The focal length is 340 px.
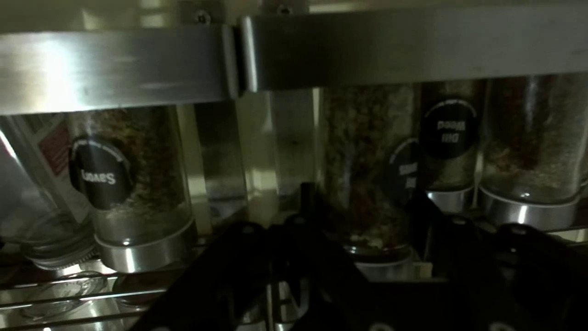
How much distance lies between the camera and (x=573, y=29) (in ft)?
0.41

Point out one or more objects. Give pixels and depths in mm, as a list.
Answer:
- Savory jar [138, 184]: 141 mm
- metal rail [413, 46]: 121 mm
- Dill Weed jar [450, 133]: 171 mm
- spice jar [365, 170]: 138 mm

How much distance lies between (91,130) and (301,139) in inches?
4.66

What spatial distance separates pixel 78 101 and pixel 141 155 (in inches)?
1.23

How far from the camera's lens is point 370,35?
0.12 metres

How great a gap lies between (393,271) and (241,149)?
12.0 cm

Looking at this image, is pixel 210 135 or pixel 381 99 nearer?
pixel 381 99

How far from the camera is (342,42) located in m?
0.12

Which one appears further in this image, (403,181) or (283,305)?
(283,305)

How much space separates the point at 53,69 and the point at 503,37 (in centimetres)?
15.7

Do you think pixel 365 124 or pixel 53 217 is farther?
pixel 53 217

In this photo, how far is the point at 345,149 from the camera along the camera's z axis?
0.14m

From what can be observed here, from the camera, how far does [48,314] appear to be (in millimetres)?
176

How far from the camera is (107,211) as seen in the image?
14.3 cm

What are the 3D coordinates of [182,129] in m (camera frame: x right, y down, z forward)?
(-0.070, -0.023, 0.207)

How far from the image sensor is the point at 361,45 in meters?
0.12

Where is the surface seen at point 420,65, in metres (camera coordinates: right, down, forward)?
(0.045, -0.037, 0.124)

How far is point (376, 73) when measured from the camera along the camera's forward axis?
12.3cm
